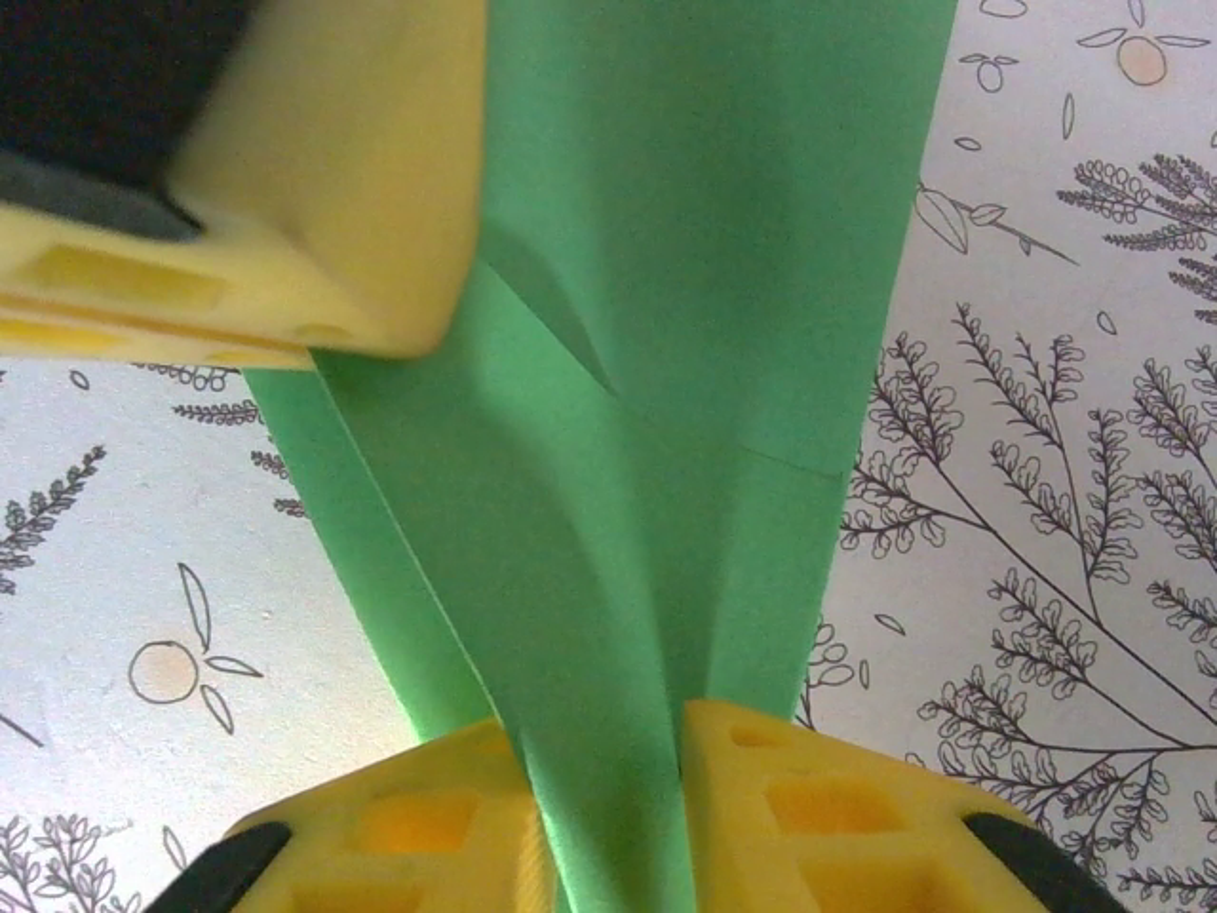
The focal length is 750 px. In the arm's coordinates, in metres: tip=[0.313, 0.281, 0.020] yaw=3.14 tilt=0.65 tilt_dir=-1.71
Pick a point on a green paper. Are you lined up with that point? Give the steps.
Green paper: at (580, 505)
Spot straight below the gripper: (623, 738)
Error right in the picture ~ -0.005 m
Error up in the picture ~ 0.029 m
Picture right, in the arm's axes = (cos(yaw), sin(yaw)) = (cos(3.14), sin(3.14)) = (-1.000, 0.002)
Picture up, in the arm's axes = (-sin(yaw), cos(yaw)) = (-0.002, -1.000)
Move = error right * picture right + error up * picture up = -0.005 * (-1.000, 0.002) + 0.029 * (-0.002, -1.000) = (0.005, -0.029) m
New position = tip + move = (0.313, 0.281) + (0.005, -0.029) = (0.318, 0.252) m
Distance to move = sqrt(0.005**2 + (-0.029)**2) = 0.029 m
Lined up (within 0.02 m)? 0.029 >= 0.02, so no
